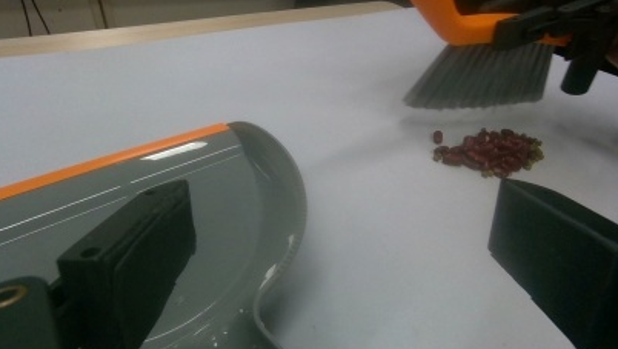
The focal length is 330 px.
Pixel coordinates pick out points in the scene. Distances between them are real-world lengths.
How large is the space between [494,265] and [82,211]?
233mm

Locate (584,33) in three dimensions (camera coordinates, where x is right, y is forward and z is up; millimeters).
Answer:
(205, 245, 105)

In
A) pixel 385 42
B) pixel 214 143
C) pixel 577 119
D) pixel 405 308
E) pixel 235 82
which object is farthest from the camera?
pixel 385 42

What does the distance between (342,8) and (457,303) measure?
1.829ft

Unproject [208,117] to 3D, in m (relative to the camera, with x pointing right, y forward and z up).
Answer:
(-0.080, 0.263, 0.045)

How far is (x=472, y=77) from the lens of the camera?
0.278 meters

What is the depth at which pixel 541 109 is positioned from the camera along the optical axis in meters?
0.360

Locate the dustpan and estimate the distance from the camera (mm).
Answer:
[214,188], 205 mm

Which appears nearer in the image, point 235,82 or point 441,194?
point 441,194

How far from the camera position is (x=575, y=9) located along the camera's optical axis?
0.231m

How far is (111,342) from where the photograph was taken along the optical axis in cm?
6.1

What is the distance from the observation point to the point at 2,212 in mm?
167

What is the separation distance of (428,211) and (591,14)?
0.183m

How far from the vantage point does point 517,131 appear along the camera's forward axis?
0.317m

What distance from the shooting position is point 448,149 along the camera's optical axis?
0.884 feet

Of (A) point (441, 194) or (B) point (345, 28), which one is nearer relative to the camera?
(A) point (441, 194)

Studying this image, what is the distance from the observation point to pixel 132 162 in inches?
8.12
